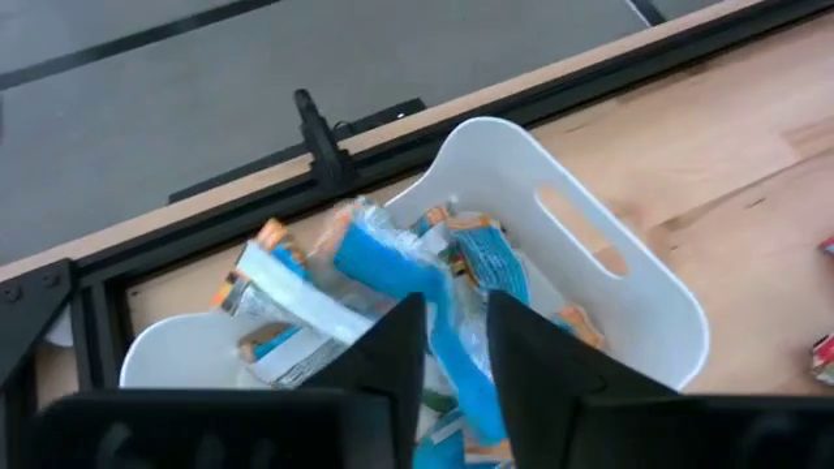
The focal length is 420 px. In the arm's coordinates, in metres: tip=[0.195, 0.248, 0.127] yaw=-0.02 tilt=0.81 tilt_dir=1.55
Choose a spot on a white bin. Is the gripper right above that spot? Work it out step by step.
White bin: pixel (613, 279)
Going straight down, the gripper lands at: (439, 381)
Error right in the image ≈ 0.080 m
Error up in the image ≈ 0.040 m
Image right, in the arm's axes = (cos(yaw), sin(yaw)) = (cos(-0.02), sin(-0.02)) = (1.000, -0.020)
Image up, in the arm's axes = (-sin(yaw), cos(yaw)) = (0.020, 1.000)
Move = error right * image right + error up * image up = 0.080 * (1.000, -0.020) + 0.040 * (0.020, 1.000) = (0.081, 0.038) m
New position = tip + move = (0.195, 0.248) + (0.081, 0.038) = (0.276, 0.286) m
Distance to move = sqrt(0.081^2 + 0.038^2) = 0.089 m
Lined up (within 0.02 m)? 0.089 >= 0.02, so no
